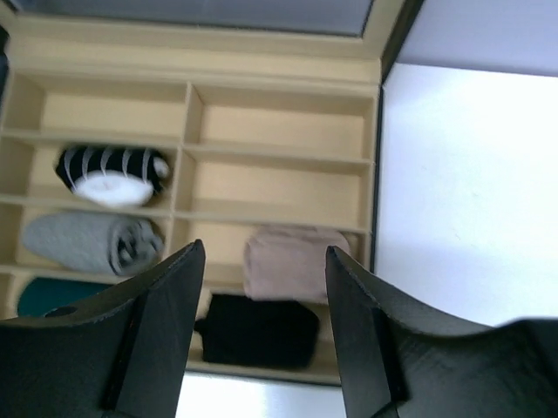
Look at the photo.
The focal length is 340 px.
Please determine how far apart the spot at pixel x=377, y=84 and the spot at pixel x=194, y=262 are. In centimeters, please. Around 23.0cm
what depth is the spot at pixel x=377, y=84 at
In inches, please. Around 11.3in
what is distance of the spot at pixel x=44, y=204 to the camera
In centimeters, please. Around 28.7cm
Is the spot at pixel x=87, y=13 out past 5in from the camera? Yes
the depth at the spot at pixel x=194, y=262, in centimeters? Around 13.4cm
